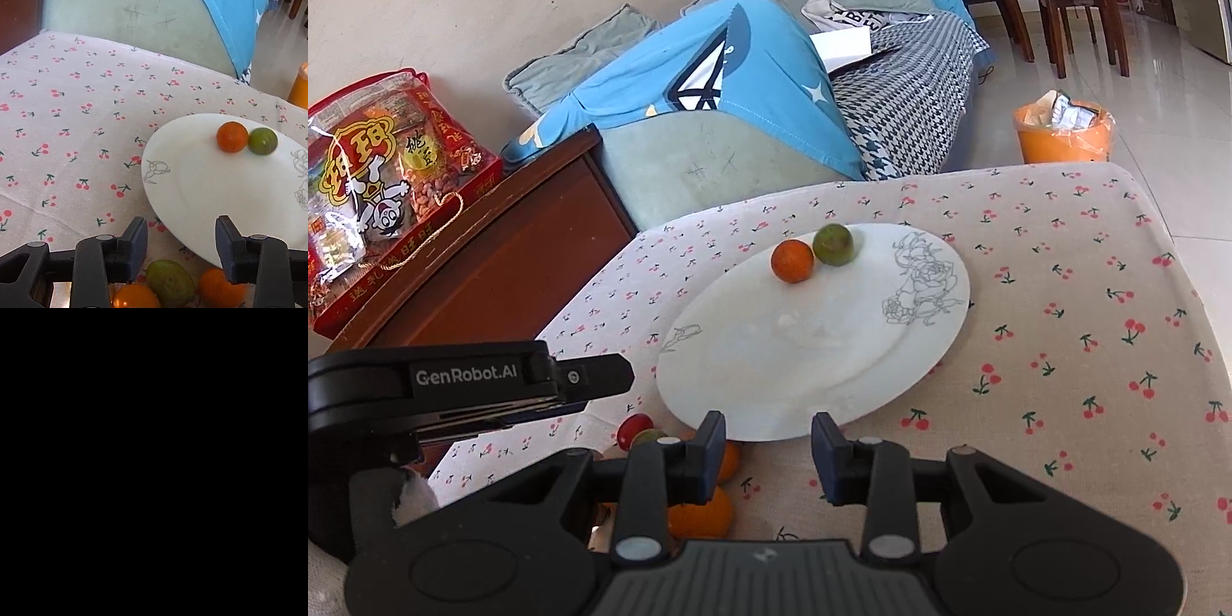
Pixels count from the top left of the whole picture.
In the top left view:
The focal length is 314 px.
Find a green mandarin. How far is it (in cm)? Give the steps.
Position in the image: (262, 141)
Edges: (248, 141), (278, 141)
Apparent size = 278 - 248 = 30 px
Physical size ≈ 3.3 cm
Distance from the camera = focal length · physical size / apparent size = 314 · 3.3 / 30 = 34.5 cm
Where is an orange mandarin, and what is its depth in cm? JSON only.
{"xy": [231, 136], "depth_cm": 31.4}
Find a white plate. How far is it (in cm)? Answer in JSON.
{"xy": [224, 194], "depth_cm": 27.7}
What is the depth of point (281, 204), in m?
0.285
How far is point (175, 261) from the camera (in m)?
0.202
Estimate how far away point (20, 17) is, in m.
0.373
